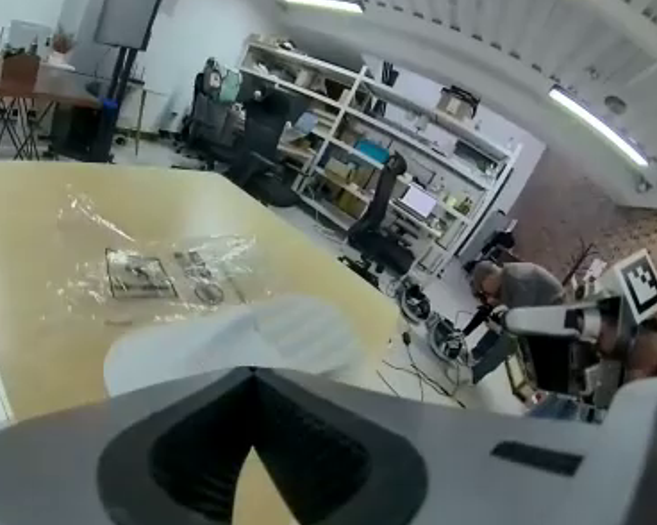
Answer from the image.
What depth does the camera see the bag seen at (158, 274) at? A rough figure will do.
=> 27 centimeters
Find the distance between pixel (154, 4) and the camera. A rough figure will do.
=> 70 centimeters
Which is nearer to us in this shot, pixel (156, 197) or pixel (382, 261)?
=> Pixel (156, 197)
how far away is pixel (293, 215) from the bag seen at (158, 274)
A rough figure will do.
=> 287 centimeters
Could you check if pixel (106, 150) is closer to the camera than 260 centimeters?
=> Yes
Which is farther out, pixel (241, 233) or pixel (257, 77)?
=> Pixel (257, 77)
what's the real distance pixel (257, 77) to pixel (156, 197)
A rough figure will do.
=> 399 centimeters
